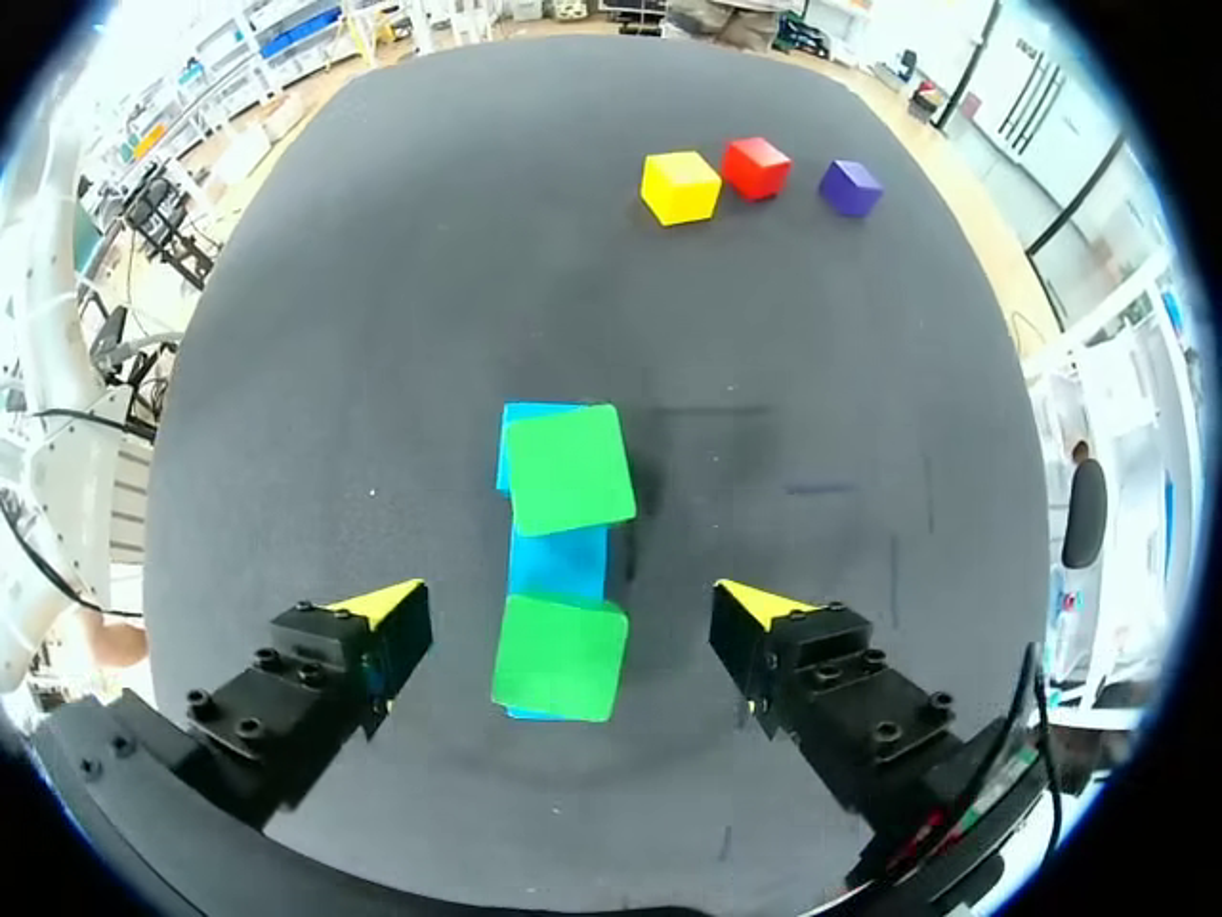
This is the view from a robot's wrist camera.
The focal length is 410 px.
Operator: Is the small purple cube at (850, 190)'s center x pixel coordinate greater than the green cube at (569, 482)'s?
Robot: yes
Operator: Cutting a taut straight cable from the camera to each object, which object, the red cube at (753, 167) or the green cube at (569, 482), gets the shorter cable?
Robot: the green cube
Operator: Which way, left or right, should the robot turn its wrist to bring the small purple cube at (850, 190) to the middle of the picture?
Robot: right
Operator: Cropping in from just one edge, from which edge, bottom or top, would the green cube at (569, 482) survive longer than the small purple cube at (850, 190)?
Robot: top
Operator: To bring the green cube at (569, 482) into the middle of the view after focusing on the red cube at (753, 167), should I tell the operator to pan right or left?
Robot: left
